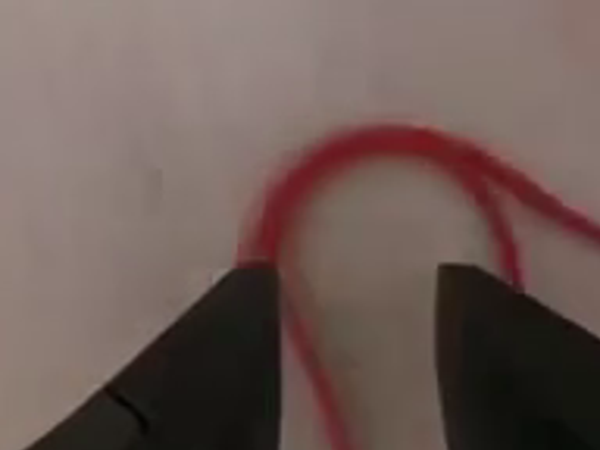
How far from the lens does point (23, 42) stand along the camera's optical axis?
0.383 ft

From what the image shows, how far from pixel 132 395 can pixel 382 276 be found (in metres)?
0.048

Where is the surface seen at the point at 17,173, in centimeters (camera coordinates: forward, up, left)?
(11.7, 0.6, 3.3)

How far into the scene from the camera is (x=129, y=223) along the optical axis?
4.61 inches

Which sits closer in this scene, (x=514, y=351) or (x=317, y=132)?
(x=514, y=351)

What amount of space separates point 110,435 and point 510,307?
0.130ft

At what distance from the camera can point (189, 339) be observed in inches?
3.39

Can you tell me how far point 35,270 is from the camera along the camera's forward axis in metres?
0.117

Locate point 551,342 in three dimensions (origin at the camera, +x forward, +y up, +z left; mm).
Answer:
(85, -9, -21)

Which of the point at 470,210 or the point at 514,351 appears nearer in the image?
the point at 514,351

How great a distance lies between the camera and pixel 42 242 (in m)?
0.117

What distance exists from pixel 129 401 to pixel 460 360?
0.033 metres

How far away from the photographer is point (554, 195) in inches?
4.60

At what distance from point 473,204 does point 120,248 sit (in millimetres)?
41

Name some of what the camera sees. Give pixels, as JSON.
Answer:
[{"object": "thin red rubber band", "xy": [585, 223]}]

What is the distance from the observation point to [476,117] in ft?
0.384

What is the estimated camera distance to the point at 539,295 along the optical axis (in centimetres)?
11.7
